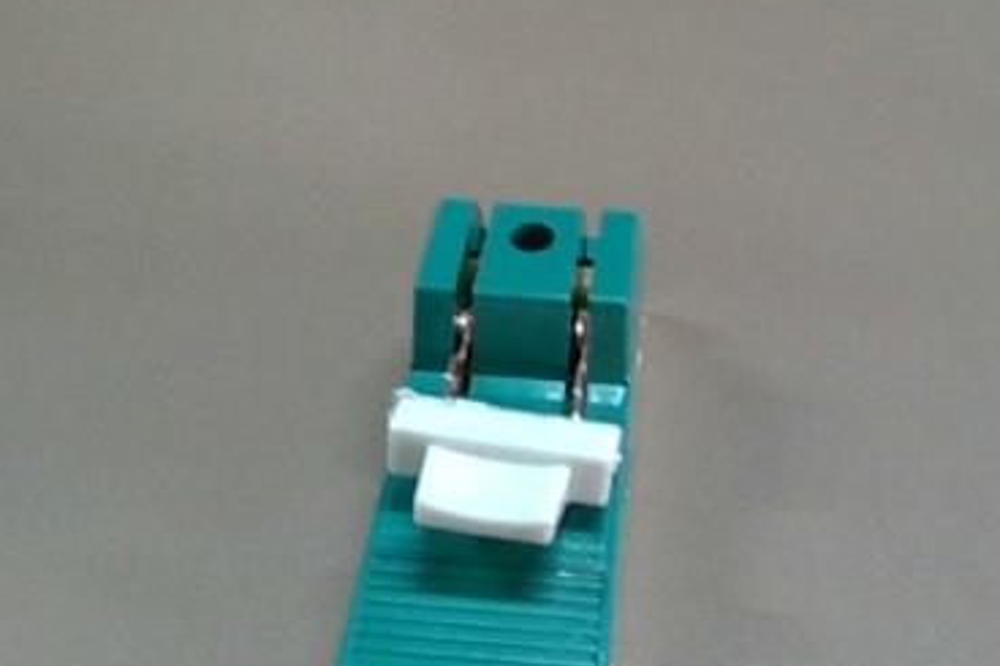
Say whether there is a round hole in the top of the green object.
Yes, there is a dark round hole in its top block.
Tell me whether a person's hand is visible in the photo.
No, no hand visible.
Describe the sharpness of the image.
Slightly blurry and soft.
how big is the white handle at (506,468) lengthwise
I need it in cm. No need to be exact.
approximately 4 cm
